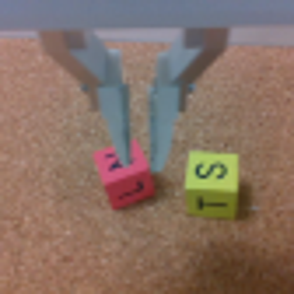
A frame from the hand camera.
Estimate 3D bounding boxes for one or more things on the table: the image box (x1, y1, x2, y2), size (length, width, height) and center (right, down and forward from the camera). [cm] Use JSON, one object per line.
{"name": "yellow letter cube", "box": [186, 150, 238, 217], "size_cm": [6.5, 3.5, 3.6], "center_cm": [4.8, 1.7, 27.6]}
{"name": "red letter cube", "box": [94, 140, 154, 210], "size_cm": [3.6, 3.2, 3.7], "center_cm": [-1.7, 2.2, 28.0]}

